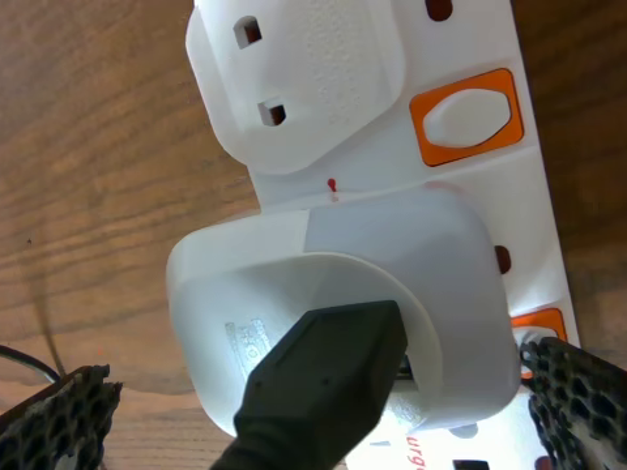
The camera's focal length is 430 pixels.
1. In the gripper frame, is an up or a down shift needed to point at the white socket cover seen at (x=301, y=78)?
up
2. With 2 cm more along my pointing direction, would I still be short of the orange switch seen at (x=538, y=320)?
no
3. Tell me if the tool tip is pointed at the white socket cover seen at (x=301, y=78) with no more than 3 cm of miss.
no
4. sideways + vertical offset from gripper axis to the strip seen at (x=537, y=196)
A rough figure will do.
right 5 cm, up 4 cm
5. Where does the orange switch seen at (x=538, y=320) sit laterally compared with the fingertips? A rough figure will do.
right 5 cm
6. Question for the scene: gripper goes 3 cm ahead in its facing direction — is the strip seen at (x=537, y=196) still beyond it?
no
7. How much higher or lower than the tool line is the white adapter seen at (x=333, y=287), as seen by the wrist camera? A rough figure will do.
up 3 cm
